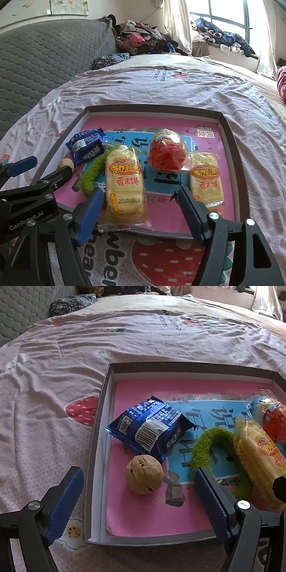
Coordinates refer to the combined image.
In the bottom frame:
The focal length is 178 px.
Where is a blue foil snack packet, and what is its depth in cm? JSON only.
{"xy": [151, 426], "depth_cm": 17.0}
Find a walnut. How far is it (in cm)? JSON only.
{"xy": [144, 474], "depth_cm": 13.7}
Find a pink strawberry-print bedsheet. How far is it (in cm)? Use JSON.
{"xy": [8, 409], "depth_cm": 22.8}
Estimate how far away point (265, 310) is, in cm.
174.7
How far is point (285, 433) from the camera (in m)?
0.146
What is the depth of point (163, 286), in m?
1.647
